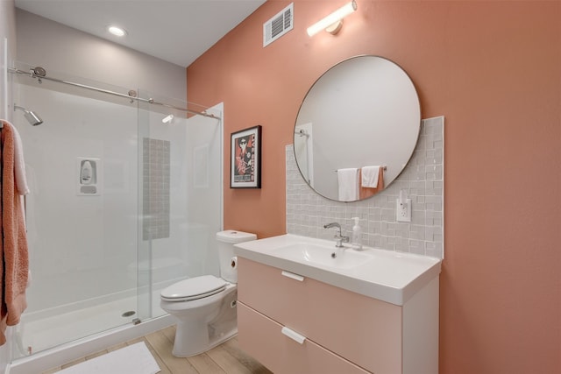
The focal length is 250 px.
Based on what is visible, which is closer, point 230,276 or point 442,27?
point 442,27

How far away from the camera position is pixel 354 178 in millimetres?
1465

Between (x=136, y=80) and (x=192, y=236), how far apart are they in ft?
5.95

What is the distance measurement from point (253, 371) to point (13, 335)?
1.60 m

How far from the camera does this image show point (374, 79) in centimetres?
138

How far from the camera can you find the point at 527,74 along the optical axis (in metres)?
0.96

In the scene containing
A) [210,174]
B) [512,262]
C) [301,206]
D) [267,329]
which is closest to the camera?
[512,262]

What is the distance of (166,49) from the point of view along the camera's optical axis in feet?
8.86

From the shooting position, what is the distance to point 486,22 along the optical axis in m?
1.05

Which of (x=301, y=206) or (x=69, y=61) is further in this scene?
(x=69, y=61)

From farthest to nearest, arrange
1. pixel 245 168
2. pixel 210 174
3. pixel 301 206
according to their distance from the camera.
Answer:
1. pixel 210 174
2. pixel 245 168
3. pixel 301 206

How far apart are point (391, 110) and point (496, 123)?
445 mm

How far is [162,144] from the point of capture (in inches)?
93.0

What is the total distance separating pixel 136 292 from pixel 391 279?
253cm

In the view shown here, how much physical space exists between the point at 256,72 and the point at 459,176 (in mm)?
1686

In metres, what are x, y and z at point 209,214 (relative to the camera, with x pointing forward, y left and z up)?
(2.58, 0.73, -0.28)

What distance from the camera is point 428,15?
1199mm

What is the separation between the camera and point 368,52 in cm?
141

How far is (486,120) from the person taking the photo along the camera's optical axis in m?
1.04

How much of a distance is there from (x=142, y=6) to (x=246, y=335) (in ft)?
8.51

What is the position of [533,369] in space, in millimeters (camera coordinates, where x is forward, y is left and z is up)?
(944, -954, -688)

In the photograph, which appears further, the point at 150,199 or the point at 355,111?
the point at 150,199

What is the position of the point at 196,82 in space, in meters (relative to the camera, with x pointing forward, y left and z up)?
(2.92, 0.98, 1.22)
